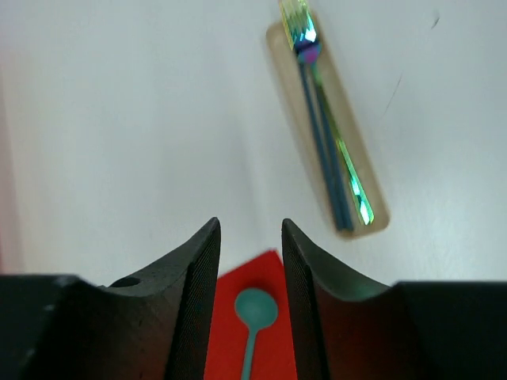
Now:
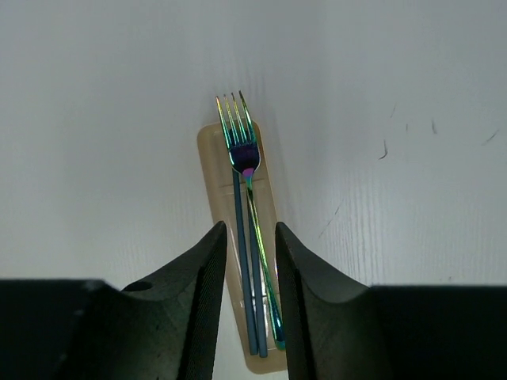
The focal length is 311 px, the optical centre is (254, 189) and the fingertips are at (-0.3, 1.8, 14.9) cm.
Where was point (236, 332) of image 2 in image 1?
[319, 209]
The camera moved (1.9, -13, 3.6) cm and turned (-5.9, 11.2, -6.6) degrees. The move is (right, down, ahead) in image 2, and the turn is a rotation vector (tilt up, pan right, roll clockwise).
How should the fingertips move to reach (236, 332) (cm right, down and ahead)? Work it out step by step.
Same point in image 1: (319, 209)
Lens distortion: small
Without the rotation = (319, 209) rotated by (5.9, -11.2, 6.6) degrees = (256, 181)
Shift in y = 181 - 332 = -151 px
Pixels from centre = 181 - 189 = -8 px
Depth = (focal length * move down - pixels from centre * move ahead) / shift = (311 * (-13) - (-8) * 3.6) / (-151) = (-4043 - (-28.8)) / (-151) = -4014.2 / (-151) = 26.6 cm
Right of the camera: about -1.6 cm
Down from the camera: about 12.4 cm
Offset = (right, down, depth) - fingertips = (-1.6, 12.4, 26.6) - (-0.3, 1.8, 14.9) = (-1.3, 10.6, 11.7) cm
Between the fingers? no
